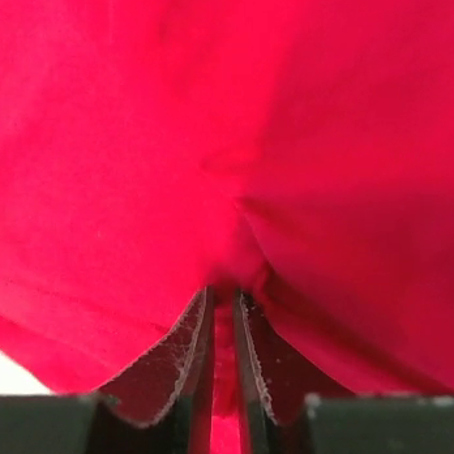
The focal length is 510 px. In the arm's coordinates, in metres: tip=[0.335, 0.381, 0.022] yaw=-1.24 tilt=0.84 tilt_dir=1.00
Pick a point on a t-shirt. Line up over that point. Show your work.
T-shirt: at (372, 125)
Where the gripper would land: (223, 303)
Offset right in the image ≈ 0.042 m
Offset up in the image ≈ 0.051 m
Image right, in the arm's axes = (cos(yaw), sin(yaw)) = (cos(-1.24), sin(-1.24)) = (0.325, -0.946)
Image up, in the arm's axes = (-sin(yaw), cos(yaw)) = (0.946, 0.325)
Move = offset right * image right + offset up * image up = 0.042 * (0.325, -0.946) + 0.051 * (0.946, 0.325) = (0.062, -0.023) m
Target = tip + move = (0.335, 0.381) + (0.062, -0.023) = (0.397, 0.358) m
Length of the move = sqrt(0.062^2 + (-0.023)^2) = 0.066 m
Lined up to begin with (within 0.02 m)? 0.066 >= 0.02, so no
